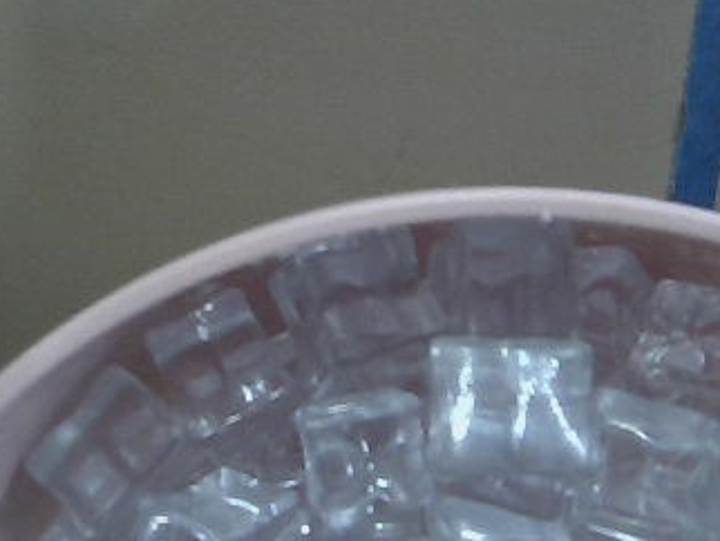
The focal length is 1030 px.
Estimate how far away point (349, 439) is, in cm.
17.1
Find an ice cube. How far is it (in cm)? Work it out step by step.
Position in the image: (370, 483)
Edges: (306, 480), (424, 462)
Apparent size = √((424 − 306)² + (480 − 462)²) = 119 px
Actual size ≈ 2.1 cm
Distance = focal length × actual size ÷ apparent size = 1030 × 2.1 ÷ 119 = 18.2 cm
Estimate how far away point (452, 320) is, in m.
0.172
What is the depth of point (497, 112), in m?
0.224
